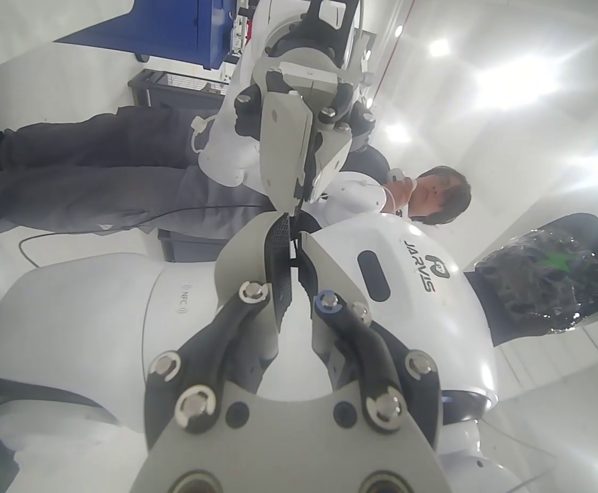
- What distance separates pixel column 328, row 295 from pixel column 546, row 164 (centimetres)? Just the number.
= 517.2
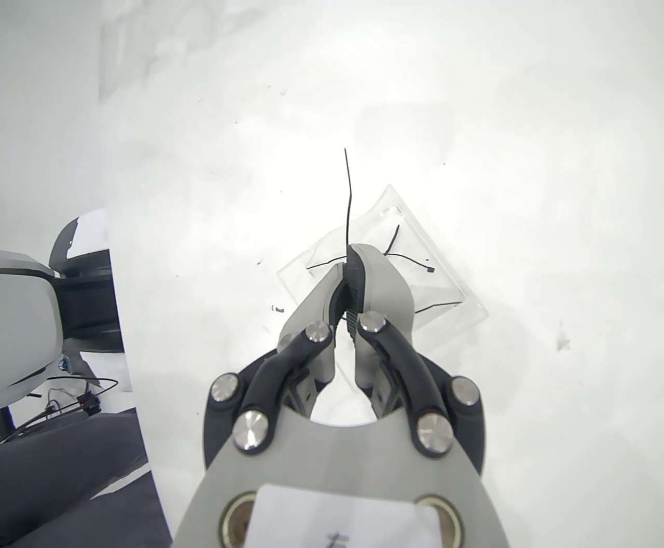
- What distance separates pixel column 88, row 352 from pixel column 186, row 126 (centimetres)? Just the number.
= 102.3
